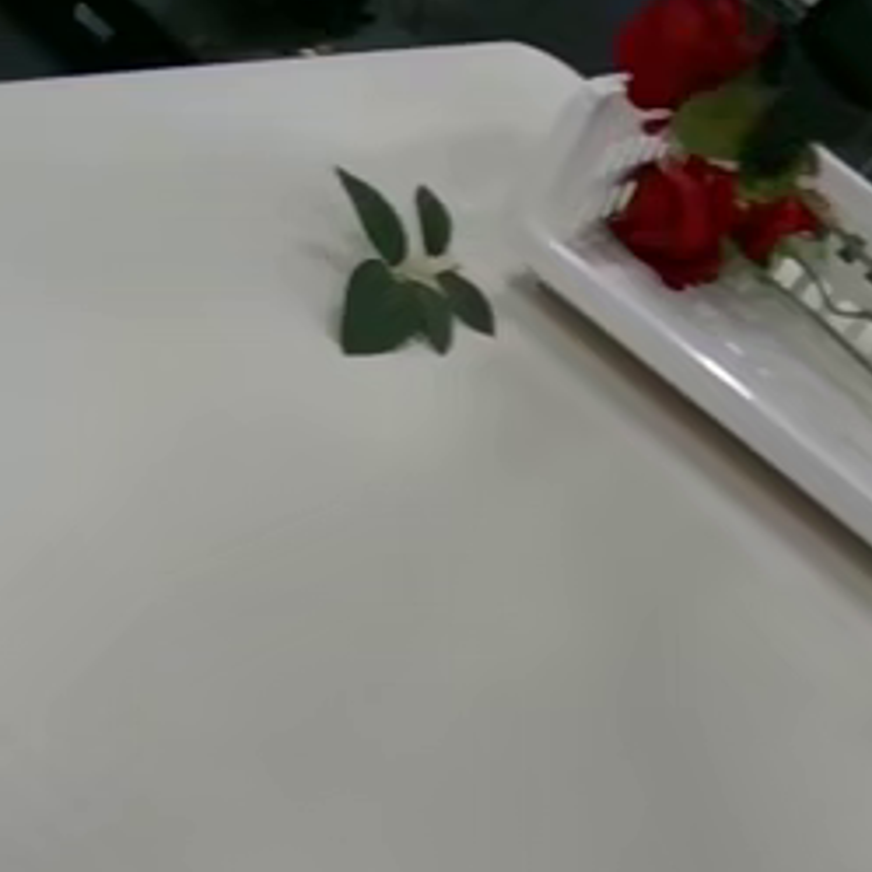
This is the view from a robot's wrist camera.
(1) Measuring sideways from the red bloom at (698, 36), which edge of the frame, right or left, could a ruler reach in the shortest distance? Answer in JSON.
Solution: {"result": "right"}
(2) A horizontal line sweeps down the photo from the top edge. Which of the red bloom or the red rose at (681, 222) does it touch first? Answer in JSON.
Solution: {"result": "the red bloom"}
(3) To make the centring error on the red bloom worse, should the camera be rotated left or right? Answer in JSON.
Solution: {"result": "left"}
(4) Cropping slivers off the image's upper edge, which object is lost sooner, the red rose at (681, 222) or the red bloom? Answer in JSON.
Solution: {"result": "the red bloom"}
